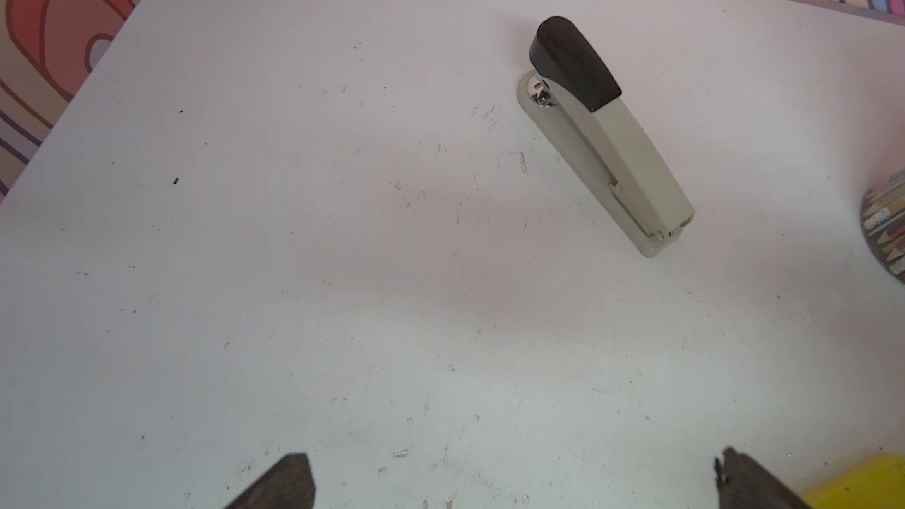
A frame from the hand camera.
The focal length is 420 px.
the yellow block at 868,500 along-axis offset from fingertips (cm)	7.8
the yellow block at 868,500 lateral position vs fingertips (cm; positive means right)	18.6
